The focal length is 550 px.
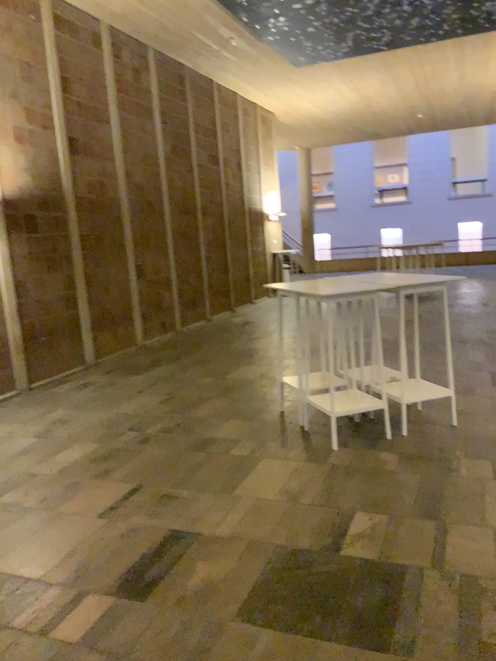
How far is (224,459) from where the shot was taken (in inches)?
159

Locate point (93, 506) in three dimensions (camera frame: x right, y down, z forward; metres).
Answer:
(-0.97, 1.15, 3.44)

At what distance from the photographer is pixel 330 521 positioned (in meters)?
3.05

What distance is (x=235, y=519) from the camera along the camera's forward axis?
10.4ft

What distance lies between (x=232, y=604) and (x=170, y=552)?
55cm

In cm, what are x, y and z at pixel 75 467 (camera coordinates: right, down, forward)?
(-128, 107, 407)

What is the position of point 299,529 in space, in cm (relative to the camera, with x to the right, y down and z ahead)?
(29, 113, 299)

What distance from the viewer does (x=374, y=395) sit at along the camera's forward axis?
4559 millimetres

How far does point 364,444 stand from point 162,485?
1.53m

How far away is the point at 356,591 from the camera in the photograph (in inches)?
96.3

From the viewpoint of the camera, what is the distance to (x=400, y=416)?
4.56m

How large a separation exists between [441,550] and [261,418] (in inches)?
90.0

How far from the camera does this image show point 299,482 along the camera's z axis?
3.56 m

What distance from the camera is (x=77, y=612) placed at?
2455mm

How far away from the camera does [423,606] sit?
2.32 m

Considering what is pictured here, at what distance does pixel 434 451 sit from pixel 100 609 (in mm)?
2484
